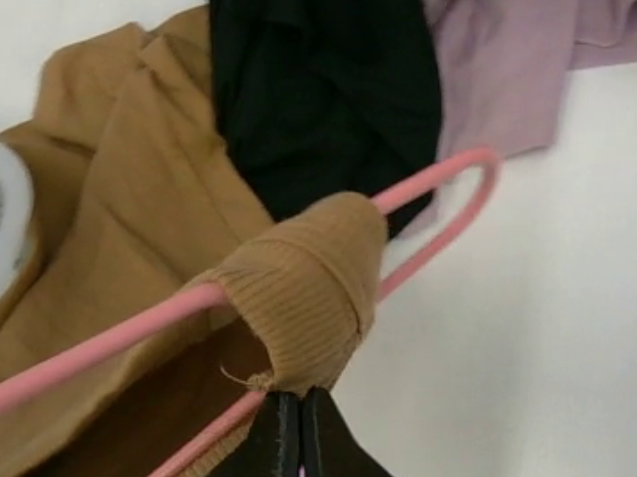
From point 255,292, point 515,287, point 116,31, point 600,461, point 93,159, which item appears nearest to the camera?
point 255,292

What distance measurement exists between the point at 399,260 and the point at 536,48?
0.143 m

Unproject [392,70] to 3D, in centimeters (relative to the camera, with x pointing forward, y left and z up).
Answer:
(36.9, -3.8, 8.5)

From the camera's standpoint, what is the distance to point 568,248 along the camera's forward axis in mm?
380

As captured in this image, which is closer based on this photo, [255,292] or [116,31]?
[255,292]

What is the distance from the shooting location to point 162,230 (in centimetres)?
38.1

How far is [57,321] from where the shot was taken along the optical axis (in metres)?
0.333

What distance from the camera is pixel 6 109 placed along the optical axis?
483 millimetres

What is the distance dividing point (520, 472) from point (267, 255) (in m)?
0.266

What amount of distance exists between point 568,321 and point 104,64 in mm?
313

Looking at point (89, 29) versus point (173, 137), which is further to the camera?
point (89, 29)

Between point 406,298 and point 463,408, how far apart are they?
6.8 centimetres

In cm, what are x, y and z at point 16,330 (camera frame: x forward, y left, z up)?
(31.6, 13.9, -4.2)

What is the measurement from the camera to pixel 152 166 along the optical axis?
394 millimetres

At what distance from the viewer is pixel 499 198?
1.300 feet

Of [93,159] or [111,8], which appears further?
[111,8]

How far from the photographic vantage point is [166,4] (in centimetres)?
48.6

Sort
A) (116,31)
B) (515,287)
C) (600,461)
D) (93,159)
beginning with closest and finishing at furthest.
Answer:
(600,461) < (515,287) < (93,159) < (116,31)

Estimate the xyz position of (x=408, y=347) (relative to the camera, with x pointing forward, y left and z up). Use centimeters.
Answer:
(37.8, -4.9, -6.0)

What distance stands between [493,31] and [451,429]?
0.746 feet

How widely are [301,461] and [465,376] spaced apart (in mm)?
281

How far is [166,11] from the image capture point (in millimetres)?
483

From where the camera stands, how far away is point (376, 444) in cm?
36.4
